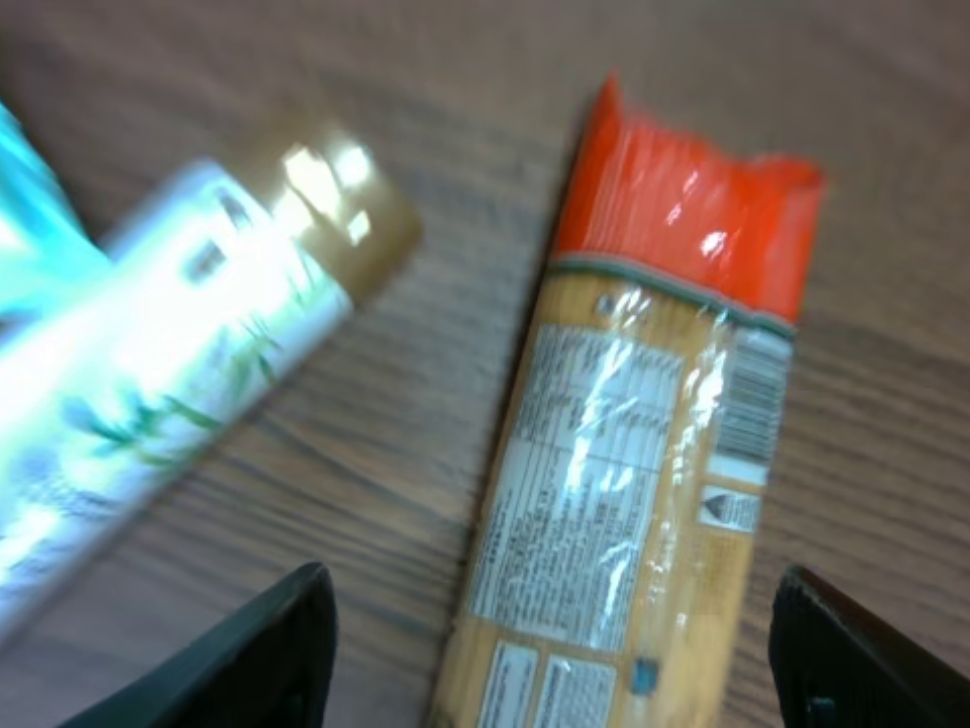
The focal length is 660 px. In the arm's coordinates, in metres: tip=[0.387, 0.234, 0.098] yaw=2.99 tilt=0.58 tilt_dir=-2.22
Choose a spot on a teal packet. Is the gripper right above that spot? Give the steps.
Teal packet: pixel (5, 253)
Going straight down, the gripper lands at: (447, 503)
Error right in the image: about -0.103 m
Error up in the image: about 0.062 m
Image right, in the arm's axes = (cos(yaw), sin(yaw)) = (cos(2.99), sin(2.99)) = (-0.989, 0.151)
Image up, in the arm's axes = (-sin(yaw), cos(yaw)) = (-0.151, -0.989)
Move = error right * image right + error up * image up = -0.103 * (-0.989, 0.151) + 0.062 * (-0.151, -0.989) = (0.093, -0.077) m
New position = tip + move = (0.387, 0.234) + (0.093, -0.077) = (0.480, 0.157) m
Distance to move = sqrt(0.093^2 + (-0.077)^2) = 0.121 m
Lined up (within 0.02 m)? 0.121 >= 0.02, so no
